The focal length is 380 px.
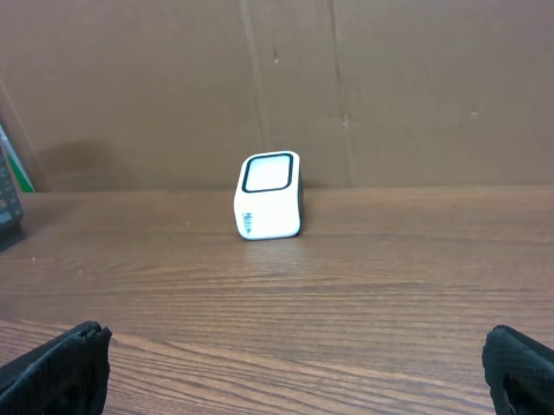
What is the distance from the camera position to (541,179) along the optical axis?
0.525 metres

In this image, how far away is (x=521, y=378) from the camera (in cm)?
7.6

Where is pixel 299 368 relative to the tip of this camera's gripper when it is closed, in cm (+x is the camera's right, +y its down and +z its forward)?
(1.2, 10.3, 22.3)

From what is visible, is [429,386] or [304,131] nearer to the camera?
[429,386]

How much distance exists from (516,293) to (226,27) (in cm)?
55.1

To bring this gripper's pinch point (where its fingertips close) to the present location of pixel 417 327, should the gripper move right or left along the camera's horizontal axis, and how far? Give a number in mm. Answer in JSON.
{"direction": "right", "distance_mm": 120}

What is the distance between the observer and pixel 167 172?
0.799 m

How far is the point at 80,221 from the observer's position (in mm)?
719

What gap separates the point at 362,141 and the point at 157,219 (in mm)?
375

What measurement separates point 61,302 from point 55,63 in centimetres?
54.3

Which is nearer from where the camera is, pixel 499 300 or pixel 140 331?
pixel 499 300

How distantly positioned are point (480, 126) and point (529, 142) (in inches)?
2.80

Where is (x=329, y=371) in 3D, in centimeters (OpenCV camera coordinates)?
(4.4, 13.6, 30.8)

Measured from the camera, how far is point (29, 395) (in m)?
0.072

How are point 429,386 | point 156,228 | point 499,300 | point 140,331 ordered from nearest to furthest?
point 429,386 < point 499,300 < point 140,331 < point 156,228

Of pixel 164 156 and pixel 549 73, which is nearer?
pixel 549 73

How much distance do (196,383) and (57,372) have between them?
274 millimetres

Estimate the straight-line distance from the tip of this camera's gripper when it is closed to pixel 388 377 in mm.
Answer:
235

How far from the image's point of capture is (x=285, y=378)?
0.311 metres

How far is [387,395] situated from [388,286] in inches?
5.18

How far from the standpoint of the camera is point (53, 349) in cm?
7.9

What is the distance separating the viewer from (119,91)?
75.4cm

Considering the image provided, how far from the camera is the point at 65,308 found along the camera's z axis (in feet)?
1.535

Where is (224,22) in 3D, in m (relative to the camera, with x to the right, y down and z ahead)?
(-0.083, -0.296, 0.603)

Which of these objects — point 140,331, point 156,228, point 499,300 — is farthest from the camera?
point 156,228

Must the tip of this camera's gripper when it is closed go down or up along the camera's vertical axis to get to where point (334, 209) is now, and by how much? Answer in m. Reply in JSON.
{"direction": "up", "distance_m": 0.032}

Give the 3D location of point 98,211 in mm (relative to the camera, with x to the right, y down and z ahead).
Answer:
(-344, 8, 754)
